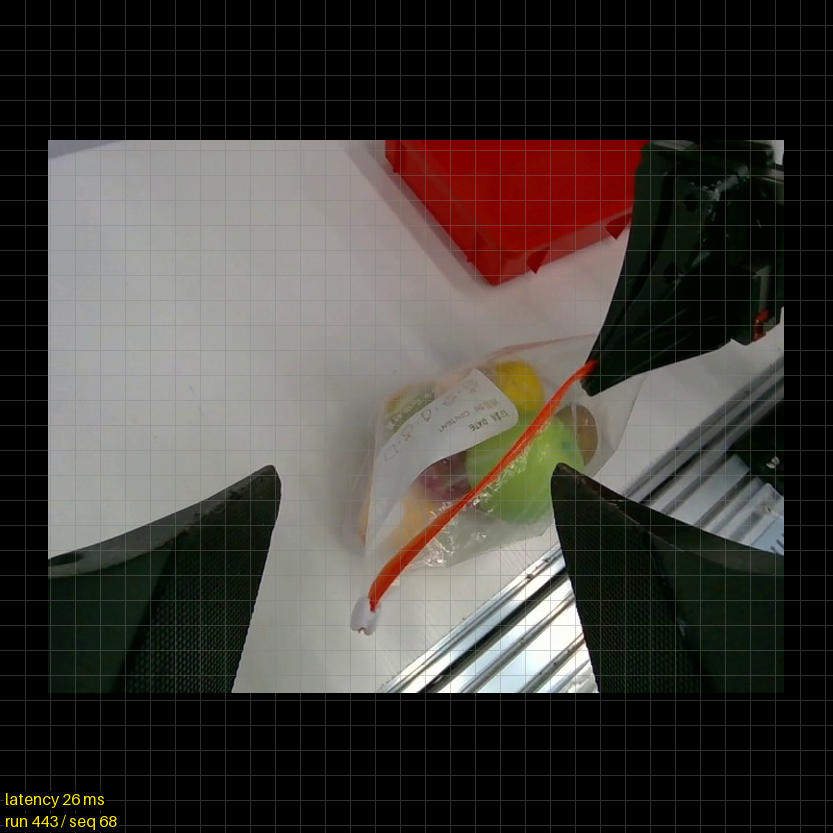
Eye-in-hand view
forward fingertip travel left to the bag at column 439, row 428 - 0.104 meters
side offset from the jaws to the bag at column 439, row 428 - right by 0.015 meters
